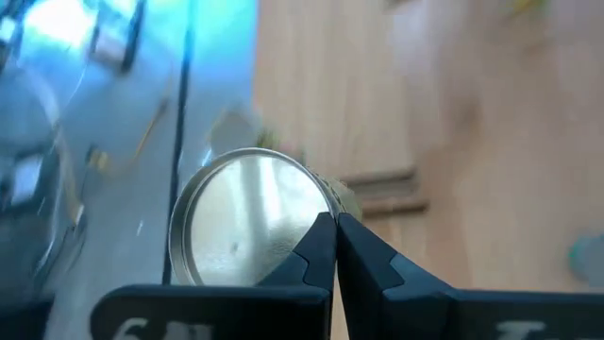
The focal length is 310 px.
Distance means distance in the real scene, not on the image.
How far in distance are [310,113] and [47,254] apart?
283.3 centimetres

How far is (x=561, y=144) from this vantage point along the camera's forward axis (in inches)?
14.71

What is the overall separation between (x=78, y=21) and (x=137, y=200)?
74.52 inches

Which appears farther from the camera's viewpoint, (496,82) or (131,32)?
(131,32)

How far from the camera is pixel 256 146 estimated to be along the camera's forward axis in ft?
0.908

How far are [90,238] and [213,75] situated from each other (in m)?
1.440

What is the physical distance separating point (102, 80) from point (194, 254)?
3128 millimetres

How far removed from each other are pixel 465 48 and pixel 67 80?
3.451m

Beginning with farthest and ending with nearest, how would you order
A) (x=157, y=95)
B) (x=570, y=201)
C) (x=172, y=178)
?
(x=157, y=95)
(x=172, y=178)
(x=570, y=201)

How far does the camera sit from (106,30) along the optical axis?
2.582 m

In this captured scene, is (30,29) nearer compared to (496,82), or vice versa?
(496,82)

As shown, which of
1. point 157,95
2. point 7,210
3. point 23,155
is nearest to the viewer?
point 157,95

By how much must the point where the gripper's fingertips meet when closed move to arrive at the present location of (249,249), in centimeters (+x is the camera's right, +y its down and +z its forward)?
(-3.3, 1.2, 1.5)

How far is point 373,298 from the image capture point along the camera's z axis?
0.064m

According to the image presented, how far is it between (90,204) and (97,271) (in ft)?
1.741

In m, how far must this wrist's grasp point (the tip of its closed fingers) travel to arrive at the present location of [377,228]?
0.356

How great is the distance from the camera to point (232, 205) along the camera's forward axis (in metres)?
0.128

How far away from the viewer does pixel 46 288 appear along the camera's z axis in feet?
7.220

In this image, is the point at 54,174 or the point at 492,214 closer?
the point at 492,214

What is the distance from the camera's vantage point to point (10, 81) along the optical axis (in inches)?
106.64

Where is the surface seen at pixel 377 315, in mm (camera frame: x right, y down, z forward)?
(15, 29, 61)

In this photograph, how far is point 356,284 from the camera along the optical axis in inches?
2.98

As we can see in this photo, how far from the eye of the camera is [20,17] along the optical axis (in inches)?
103.54

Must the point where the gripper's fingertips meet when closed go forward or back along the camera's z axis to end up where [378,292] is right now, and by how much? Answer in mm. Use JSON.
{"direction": "back", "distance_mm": 50}

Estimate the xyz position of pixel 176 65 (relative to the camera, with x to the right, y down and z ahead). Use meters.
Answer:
(-0.925, -0.778, 2.197)

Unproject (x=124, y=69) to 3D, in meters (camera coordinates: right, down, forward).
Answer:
(-1.499, -0.861, 2.511)

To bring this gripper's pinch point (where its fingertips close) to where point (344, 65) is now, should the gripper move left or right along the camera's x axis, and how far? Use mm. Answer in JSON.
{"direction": "right", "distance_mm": 39}
